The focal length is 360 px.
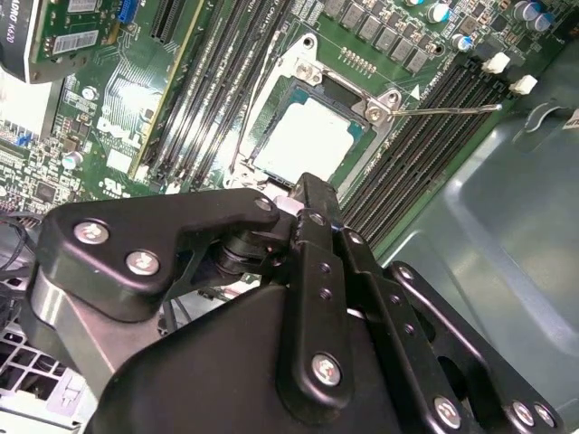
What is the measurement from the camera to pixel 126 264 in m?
0.07

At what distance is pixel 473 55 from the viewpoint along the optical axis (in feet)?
0.58

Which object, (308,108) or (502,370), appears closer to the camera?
(502,370)

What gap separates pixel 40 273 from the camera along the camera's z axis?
0.226 feet

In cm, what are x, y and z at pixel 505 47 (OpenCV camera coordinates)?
(11.7, -9.0, 19.0)

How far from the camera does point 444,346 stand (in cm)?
10.1

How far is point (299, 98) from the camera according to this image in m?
0.20

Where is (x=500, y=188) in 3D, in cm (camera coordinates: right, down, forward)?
(11.6, -1.5, 19.4)

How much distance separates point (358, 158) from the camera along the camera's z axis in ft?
0.72

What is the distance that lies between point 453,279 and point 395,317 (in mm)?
125

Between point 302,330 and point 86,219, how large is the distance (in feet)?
0.16

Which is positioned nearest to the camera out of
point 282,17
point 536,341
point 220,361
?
point 220,361

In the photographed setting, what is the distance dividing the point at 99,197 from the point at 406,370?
0.742ft

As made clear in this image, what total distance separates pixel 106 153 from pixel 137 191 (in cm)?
3.0

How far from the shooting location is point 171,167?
0.22 m

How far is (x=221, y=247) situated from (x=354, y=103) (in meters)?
0.13

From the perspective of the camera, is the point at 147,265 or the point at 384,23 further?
the point at 384,23

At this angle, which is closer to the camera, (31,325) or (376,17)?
(31,325)

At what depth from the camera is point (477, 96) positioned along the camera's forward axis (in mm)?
200

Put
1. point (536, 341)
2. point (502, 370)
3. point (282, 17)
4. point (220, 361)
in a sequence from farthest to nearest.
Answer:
point (282, 17) > point (536, 341) > point (502, 370) > point (220, 361)

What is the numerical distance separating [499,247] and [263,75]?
152mm

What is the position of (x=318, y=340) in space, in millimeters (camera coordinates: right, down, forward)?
(6, 24, 68)

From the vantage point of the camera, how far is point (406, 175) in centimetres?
22.7
